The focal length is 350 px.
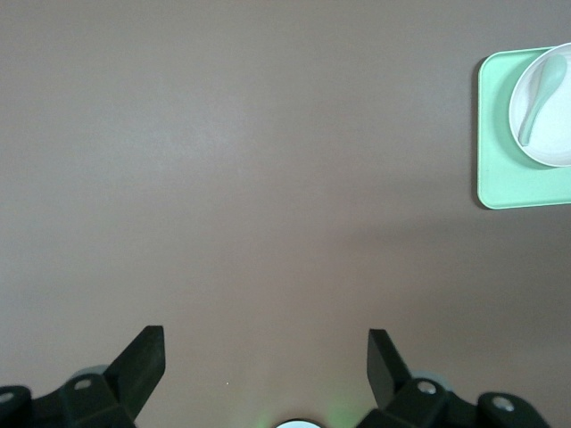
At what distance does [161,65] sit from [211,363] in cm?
57.2

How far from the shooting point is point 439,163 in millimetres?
615

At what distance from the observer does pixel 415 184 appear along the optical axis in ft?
2.041

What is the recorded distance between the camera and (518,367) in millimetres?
673

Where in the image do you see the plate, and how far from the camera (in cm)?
(546,119), 58.4 cm

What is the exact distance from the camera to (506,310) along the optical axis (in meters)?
0.655

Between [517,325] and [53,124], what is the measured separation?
37.39 inches

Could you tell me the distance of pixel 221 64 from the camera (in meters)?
0.598

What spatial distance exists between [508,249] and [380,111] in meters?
0.349

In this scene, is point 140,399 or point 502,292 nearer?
point 140,399

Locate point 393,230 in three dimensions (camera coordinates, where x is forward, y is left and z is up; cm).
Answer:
(63.7, -19.5, -2.3)

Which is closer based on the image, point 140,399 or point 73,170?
point 140,399

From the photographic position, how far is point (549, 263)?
0.638 m

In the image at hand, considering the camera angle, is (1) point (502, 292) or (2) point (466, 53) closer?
(2) point (466, 53)

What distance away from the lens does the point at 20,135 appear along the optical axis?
2.071ft

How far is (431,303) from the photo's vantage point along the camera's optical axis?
2.159ft

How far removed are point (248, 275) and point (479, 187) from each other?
452 millimetres

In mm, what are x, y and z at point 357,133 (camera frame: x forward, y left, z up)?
(611, -122, 150)
